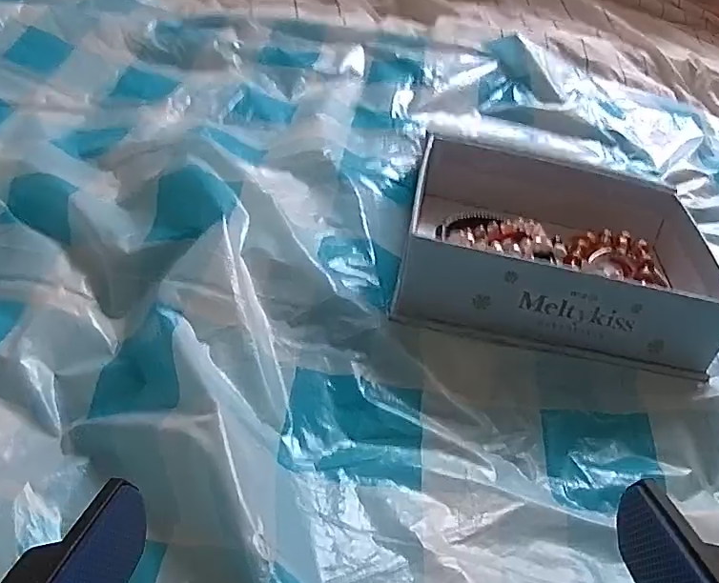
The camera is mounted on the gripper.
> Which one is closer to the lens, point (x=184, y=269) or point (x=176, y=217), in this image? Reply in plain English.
Point (x=184, y=269) is closer to the camera.
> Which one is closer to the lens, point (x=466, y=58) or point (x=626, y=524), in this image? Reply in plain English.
Point (x=626, y=524) is closer to the camera.
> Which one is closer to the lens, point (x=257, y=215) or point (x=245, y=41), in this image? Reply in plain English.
Point (x=257, y=215) is closer to the camera.
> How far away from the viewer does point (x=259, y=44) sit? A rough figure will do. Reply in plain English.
Looks like 23 in.
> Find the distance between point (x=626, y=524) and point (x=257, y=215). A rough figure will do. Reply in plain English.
It comes to 10 in.
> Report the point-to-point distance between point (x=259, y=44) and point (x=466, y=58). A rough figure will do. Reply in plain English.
It's about 9 in.
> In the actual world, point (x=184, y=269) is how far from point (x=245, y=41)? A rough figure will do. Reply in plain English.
That's roughly 16 in.
